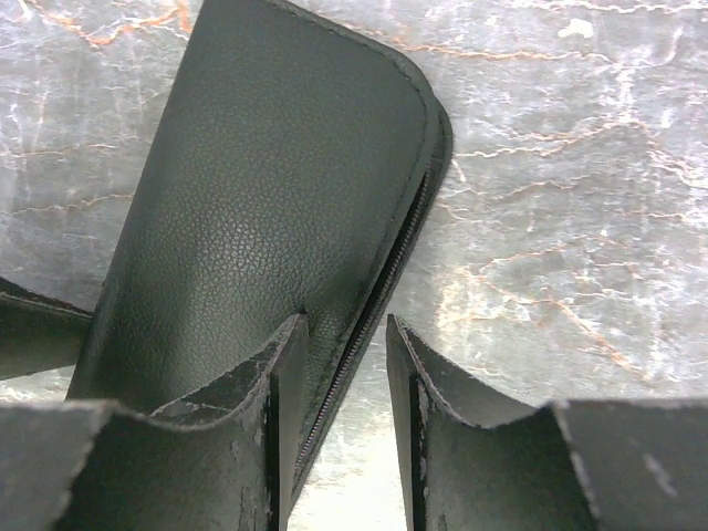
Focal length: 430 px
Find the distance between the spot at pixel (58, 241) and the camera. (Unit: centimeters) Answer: 18.0 centimeters
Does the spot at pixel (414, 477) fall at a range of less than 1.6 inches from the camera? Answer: No
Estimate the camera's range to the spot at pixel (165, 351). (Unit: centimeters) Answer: 15.7 centimeters
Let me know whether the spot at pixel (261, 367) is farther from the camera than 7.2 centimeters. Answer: Yes
